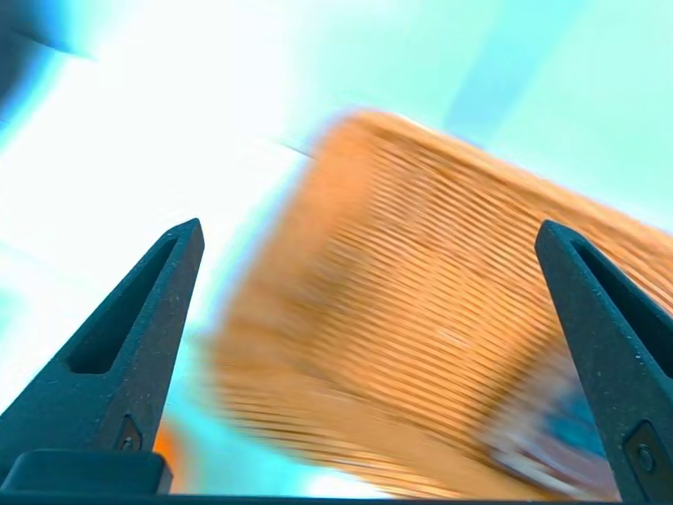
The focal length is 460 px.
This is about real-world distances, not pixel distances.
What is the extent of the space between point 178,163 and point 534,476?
0.334 m

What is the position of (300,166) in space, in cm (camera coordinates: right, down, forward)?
(-3.0, -7.2, 38.5)

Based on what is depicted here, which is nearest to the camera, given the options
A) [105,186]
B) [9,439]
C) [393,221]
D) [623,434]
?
[9,439]

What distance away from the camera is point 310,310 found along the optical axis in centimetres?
29.5

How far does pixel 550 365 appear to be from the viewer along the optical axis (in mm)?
293

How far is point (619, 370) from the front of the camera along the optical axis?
0.088m

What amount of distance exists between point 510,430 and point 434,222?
14.1 centimetres

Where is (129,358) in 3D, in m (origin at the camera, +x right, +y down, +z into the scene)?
(-0.037, 0.019, 0.081)

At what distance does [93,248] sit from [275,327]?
0.165 metres

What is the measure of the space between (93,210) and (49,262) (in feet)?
0.164

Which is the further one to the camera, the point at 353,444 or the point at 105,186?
the point at 105,186

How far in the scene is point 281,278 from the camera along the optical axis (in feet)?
0.836

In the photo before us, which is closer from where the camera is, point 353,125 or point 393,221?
point 353,125

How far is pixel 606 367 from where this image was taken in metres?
0.093

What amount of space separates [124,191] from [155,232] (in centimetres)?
4.5

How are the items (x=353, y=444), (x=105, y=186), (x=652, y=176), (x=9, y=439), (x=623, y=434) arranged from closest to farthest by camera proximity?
1. (x=9, y=439)
2. (x=623, y=434)
3. (x=353, y=444)
4. (x=652, y=176)
5. (x=105, y=186)

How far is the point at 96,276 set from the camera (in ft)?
1.052

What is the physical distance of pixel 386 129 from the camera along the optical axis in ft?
0.955

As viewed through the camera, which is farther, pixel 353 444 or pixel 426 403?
pixel 426 403

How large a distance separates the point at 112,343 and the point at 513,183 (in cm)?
26.2

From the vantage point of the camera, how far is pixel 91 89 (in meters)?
0.392

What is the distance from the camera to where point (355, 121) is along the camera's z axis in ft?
0.961

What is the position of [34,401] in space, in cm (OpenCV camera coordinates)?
(-4.8, 2.4, 7.1)
